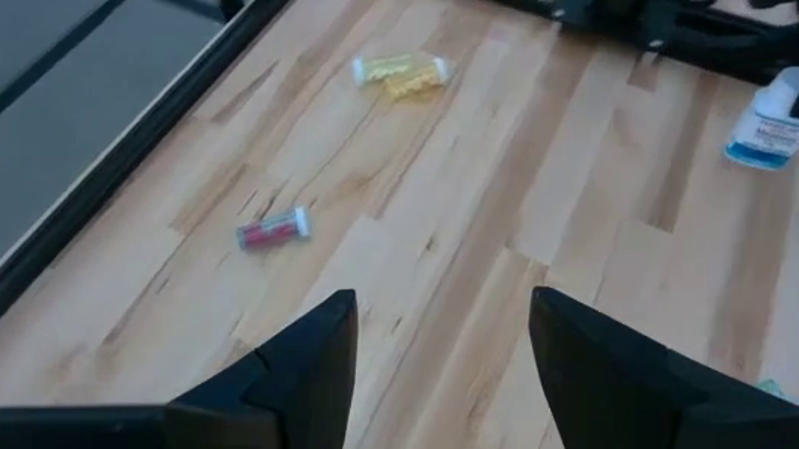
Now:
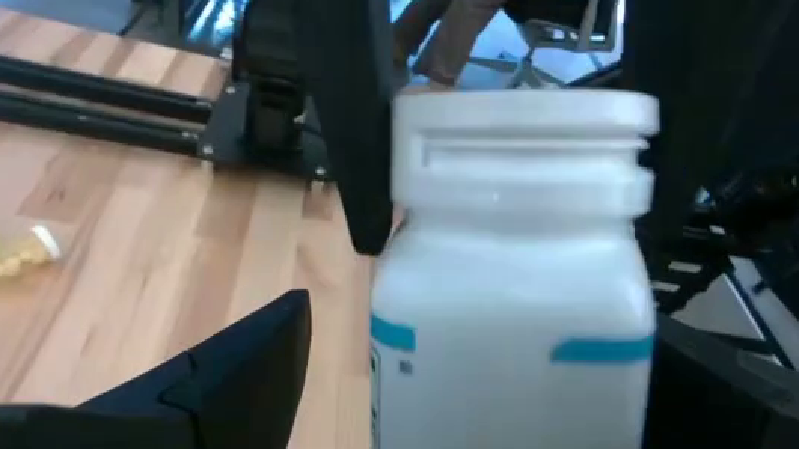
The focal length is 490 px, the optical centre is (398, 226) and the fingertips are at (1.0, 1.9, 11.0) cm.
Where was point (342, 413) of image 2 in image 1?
[617, 252]
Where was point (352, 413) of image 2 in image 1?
[624, 255]
